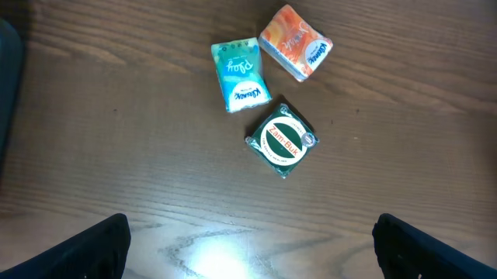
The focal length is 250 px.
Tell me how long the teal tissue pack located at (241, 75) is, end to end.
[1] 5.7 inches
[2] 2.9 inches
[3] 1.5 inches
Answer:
[2]
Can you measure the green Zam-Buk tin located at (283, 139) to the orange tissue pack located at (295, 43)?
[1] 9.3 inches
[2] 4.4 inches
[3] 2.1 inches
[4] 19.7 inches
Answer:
[2]
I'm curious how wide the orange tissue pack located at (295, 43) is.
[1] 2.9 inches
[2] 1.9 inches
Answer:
[1]
